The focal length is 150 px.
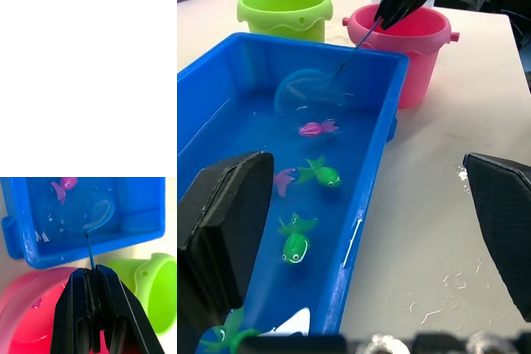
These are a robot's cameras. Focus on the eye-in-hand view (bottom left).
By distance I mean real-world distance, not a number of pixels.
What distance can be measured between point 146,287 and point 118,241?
64mm

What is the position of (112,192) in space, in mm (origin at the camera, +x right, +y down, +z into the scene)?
(35, -109, 216)

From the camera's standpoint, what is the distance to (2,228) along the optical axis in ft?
0.480

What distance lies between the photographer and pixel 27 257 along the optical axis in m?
0.109

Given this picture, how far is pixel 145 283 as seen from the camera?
178mm

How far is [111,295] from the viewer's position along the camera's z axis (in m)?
0.062

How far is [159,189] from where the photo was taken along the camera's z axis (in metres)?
0.202

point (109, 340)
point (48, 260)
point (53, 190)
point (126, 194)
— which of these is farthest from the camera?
point (126, 194)

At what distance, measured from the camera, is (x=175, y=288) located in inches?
9.36

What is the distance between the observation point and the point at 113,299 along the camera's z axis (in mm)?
61

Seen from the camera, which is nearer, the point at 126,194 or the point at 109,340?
the point at 109,340

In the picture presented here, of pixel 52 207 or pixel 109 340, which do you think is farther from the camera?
pixel 52 207

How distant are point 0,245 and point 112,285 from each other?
0.137 metres

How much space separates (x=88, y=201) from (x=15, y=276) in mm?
129

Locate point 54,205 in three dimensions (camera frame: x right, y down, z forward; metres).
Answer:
(-0.041, -0.071, 0.167)

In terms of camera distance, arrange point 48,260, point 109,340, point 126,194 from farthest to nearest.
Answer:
point 126,194
point 48,260
point 109,340

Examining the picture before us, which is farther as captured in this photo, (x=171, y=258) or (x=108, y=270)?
(x=171, y=258)

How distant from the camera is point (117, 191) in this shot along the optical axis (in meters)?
0.224

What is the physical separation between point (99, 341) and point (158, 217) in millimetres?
202

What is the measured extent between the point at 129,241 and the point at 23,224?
12.5 cm

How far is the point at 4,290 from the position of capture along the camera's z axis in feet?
0.514

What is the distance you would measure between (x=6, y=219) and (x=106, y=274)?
5.19 inches

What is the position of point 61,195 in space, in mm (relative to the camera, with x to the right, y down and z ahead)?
(-33, -83, 167)
